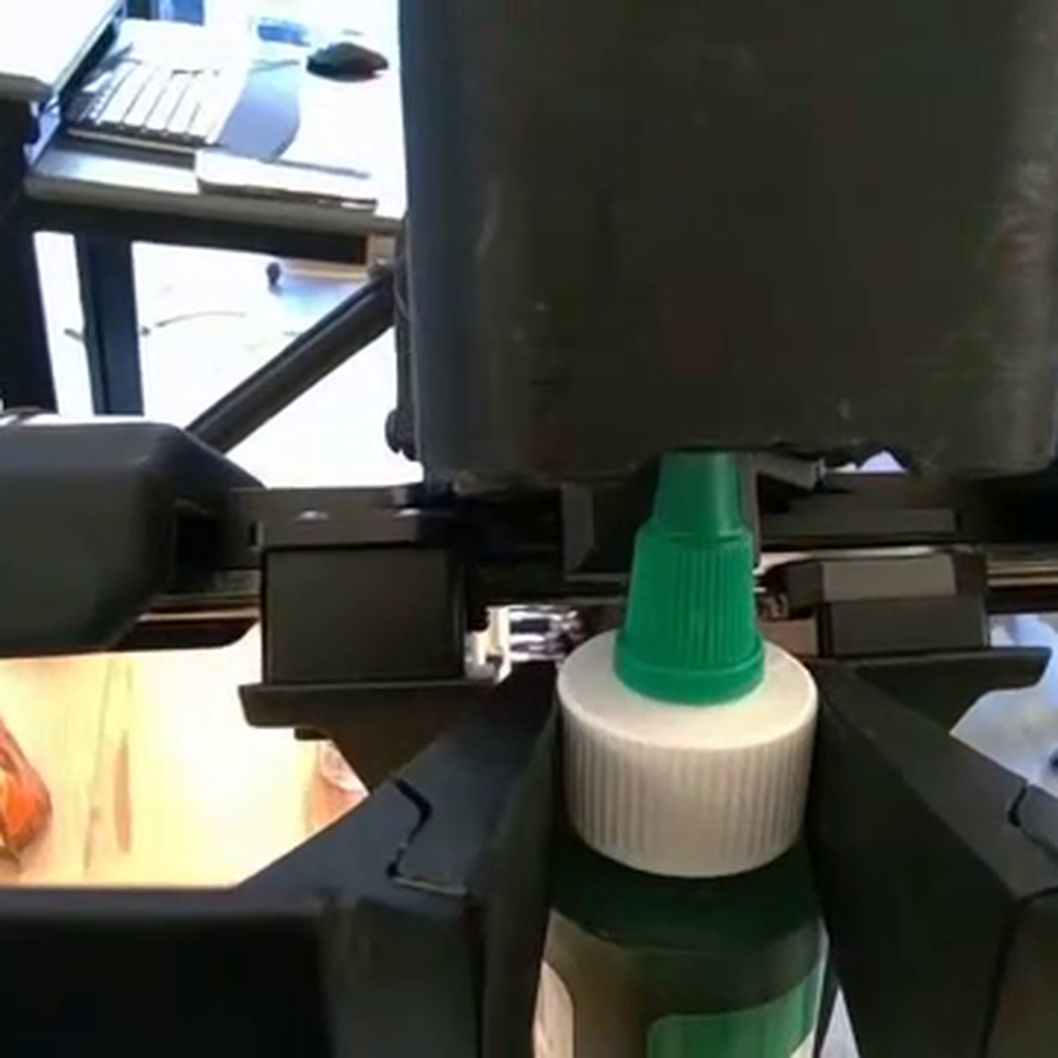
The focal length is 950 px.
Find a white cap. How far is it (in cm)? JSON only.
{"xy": [683, 774], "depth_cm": 8.5}
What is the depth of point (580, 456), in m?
0.065
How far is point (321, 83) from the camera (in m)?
1.203
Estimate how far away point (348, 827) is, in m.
0.067
